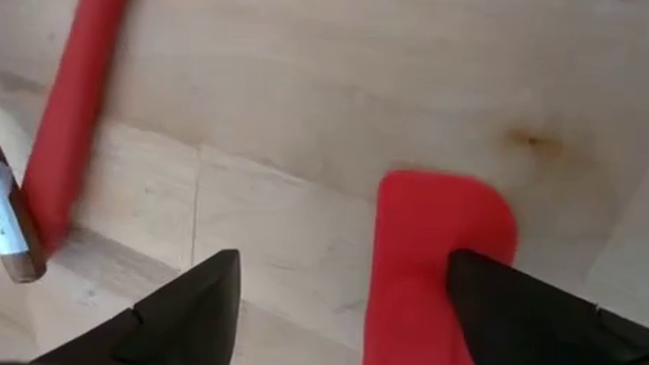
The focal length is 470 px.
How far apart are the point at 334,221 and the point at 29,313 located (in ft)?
0.367

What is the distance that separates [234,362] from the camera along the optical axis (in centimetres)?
12.6

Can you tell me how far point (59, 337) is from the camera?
0.146 metres

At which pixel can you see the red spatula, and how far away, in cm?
[436,286], 10.0 cm

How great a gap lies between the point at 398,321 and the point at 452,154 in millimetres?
39

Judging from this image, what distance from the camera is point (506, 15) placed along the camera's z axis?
3.19 inches

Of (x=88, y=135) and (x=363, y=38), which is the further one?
(x=88, y=135)

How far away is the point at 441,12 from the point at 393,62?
0.012 metres

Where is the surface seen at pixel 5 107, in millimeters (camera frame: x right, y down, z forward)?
(-85, -20, 121)

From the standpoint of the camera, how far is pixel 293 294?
0.113 metres

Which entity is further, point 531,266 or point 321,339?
point 321,339

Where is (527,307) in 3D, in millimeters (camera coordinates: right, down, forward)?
(33, 20, 78)

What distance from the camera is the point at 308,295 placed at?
0.366 ft

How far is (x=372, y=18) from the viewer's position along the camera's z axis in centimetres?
8.7

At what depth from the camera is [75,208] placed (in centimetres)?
12.6

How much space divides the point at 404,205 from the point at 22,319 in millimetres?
133

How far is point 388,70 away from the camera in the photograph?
0.089 metres
